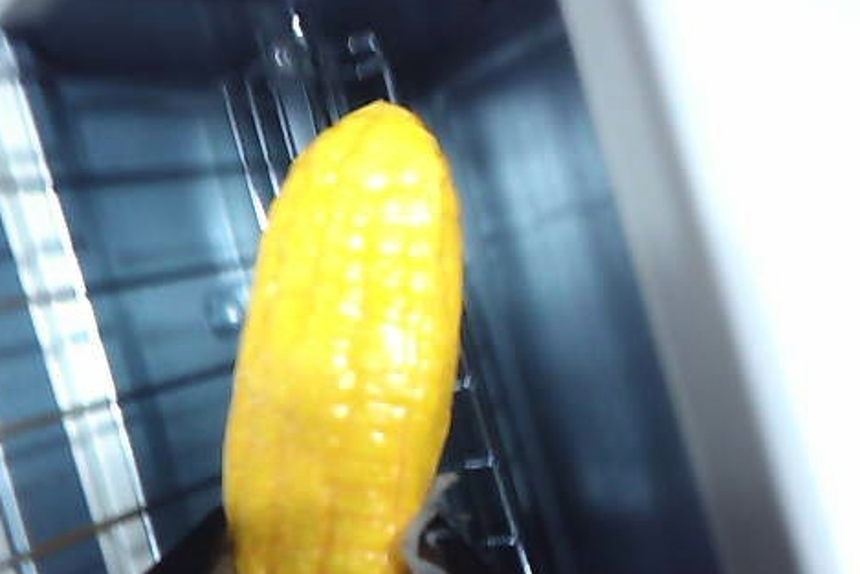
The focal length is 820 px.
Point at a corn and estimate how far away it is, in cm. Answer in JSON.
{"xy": [352, 329], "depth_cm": 11.7}
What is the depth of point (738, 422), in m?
0.10
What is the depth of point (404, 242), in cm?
11.9
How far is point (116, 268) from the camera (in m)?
0.25
